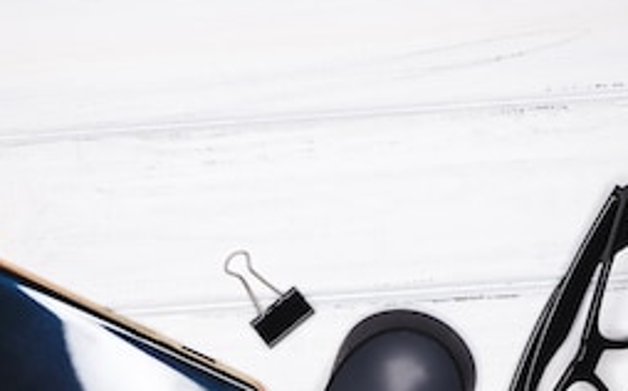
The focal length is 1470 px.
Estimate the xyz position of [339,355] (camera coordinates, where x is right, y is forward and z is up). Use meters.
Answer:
(0.02, 0.94, -0.10)

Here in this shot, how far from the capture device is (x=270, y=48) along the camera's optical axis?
0.95m

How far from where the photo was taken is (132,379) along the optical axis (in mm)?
933

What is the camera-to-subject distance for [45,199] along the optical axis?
950 mm

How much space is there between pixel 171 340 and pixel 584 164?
29cm

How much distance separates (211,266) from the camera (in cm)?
95

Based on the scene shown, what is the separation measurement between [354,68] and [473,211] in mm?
120

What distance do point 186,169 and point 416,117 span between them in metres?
0.15

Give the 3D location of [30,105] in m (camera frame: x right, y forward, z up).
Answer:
(-0.18, 0.95, 0.06)

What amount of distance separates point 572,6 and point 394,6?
0.12 m

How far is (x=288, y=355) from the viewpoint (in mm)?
952

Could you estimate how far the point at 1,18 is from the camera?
3.11ft

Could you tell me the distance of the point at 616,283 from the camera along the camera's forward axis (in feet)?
3.14

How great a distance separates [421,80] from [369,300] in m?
0.15

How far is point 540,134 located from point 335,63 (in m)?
0.14

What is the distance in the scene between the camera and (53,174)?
0.95 metres

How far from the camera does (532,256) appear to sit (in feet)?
3.12

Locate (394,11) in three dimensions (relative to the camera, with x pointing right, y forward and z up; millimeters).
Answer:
(52, 948, 119)
